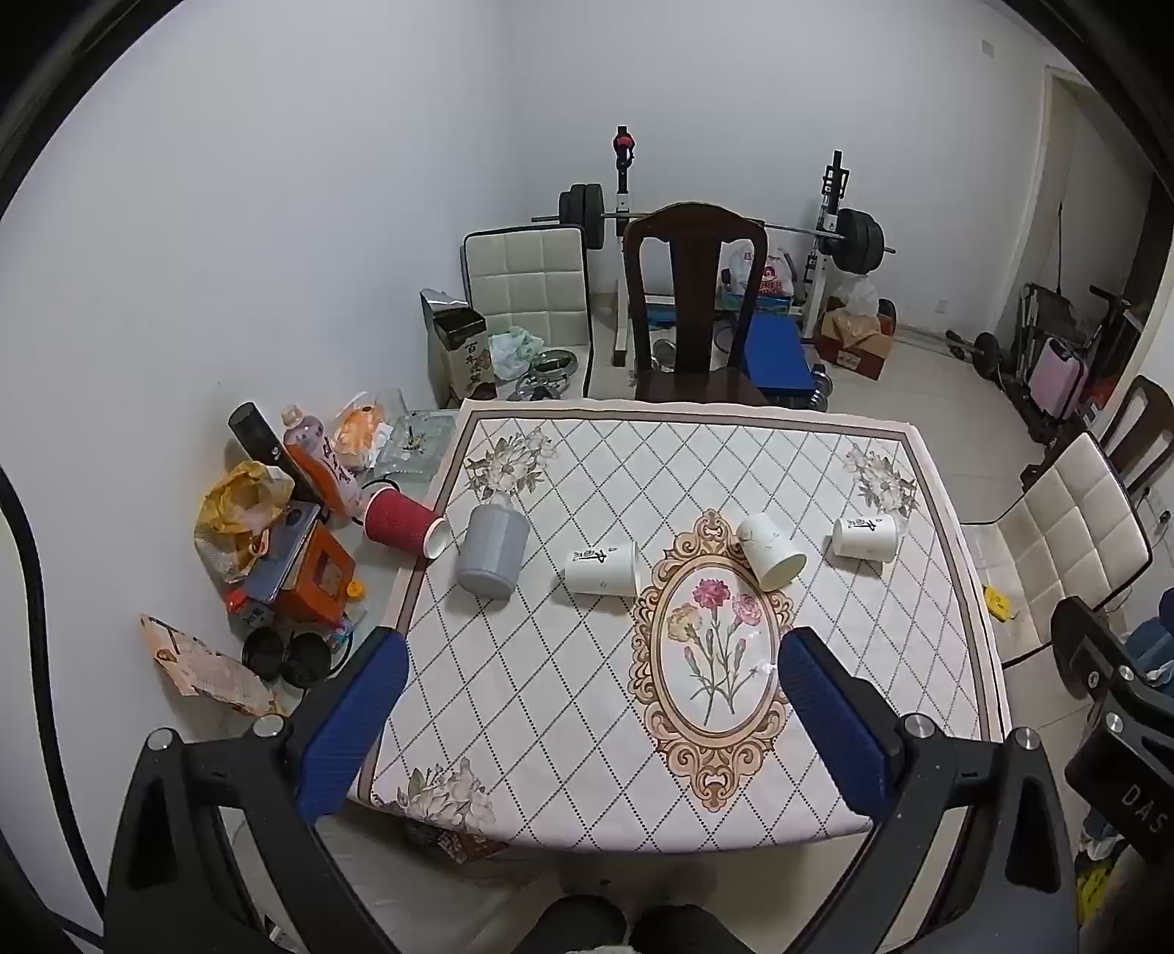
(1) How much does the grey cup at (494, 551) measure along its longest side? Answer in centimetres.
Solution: 13.0 centimetres
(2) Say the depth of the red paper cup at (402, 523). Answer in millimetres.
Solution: 593 millimetres
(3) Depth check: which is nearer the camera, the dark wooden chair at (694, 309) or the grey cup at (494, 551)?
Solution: the grey cup
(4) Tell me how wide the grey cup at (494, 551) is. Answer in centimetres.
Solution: 8.0 centimetres
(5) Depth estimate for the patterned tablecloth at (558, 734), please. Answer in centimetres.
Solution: 47.1 centimetres
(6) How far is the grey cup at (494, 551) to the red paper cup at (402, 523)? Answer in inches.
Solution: 6.0 inches
